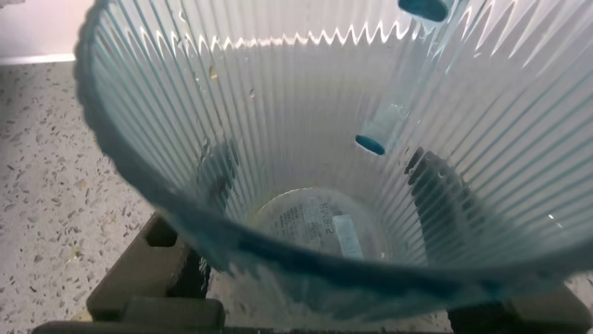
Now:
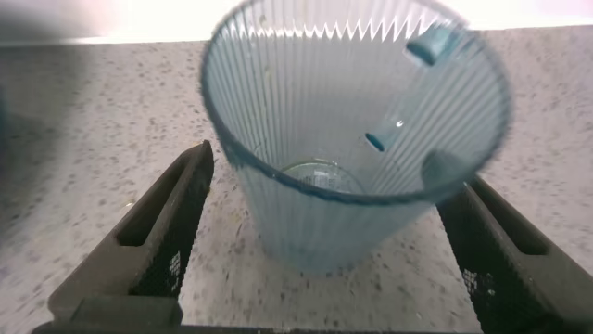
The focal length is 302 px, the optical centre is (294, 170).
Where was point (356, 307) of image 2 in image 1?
out of view
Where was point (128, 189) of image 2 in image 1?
[72, 239]
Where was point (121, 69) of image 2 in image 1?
[68, 91]
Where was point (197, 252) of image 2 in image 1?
hidden
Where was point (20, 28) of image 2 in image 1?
out of view
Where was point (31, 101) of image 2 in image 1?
out of view
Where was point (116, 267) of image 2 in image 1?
on the gripper
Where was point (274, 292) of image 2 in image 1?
out of view
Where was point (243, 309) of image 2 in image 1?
out of view
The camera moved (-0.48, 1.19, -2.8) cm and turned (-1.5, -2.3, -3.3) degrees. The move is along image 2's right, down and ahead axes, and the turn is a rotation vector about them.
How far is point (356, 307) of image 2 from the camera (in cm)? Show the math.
In image 1: out of view, so can't triangulate
Depth by eye ≈ 15.1 cm
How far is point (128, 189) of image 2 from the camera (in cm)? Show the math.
In image 1: (72, 239)
Lens distortion: small
With the camera's turn undone = (72, 239) rotated by (1.5, 2.3, 3.3) degrees = (88, 217)
Parallax in x = 88 − 128 = -40 px
Pixels from centre = 88 − 294 = -206 px
Depth = (focal length × move right − pixels from centre × move ahead) / parallax = (302 × (-0.48) − (-206) × (-2.8)) / (-40) = (-144.96 − 576.8) / (-40) = -721.76 / (-40) = 18.0 cm
